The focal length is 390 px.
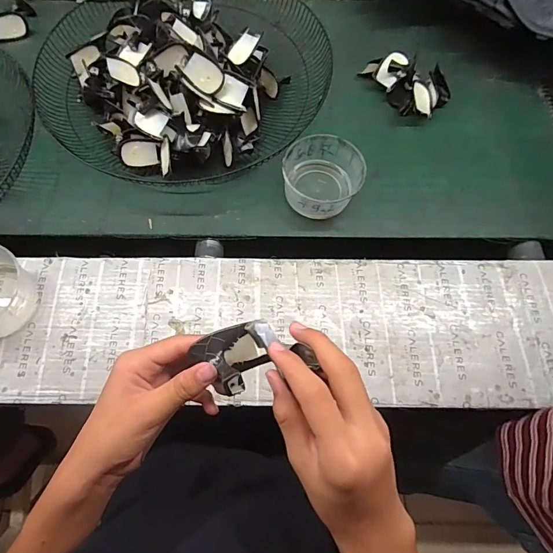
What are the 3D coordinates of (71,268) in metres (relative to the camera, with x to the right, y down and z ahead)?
(-0.292, -0.011, 0.524)

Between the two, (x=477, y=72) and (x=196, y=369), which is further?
(x=477, y=72)

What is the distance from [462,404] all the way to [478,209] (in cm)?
30.4

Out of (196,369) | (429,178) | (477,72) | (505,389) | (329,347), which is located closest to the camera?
(329,347)

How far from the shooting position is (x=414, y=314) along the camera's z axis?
1.763ft

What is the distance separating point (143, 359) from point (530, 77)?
0.888 metres

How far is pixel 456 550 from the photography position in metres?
1.235

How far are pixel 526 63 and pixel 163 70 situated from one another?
0.714 metres

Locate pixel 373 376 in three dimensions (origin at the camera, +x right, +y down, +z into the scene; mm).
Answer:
(119, 125, 503)

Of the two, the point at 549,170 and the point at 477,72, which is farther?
the point at 477,72

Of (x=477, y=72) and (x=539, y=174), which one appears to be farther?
(x=477, y=72)

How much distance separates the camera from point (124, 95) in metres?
0.596

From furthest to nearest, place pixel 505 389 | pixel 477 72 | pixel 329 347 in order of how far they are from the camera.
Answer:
1. pixel 477 72
2. pixel 505 389
3. pixel 329 347

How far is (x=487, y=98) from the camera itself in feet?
2.398

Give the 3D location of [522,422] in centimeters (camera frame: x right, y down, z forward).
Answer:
(30.6, 18.2, 51.9)

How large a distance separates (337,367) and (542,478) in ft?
1.235

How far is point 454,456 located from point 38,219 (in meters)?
0.771

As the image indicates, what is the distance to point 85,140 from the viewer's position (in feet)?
2.016

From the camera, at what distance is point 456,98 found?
71.3 centimetres

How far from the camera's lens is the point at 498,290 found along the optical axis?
56.1 cm

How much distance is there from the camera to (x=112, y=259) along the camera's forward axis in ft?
1.753

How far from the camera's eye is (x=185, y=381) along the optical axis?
0.296 m

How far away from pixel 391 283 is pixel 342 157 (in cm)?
20.8
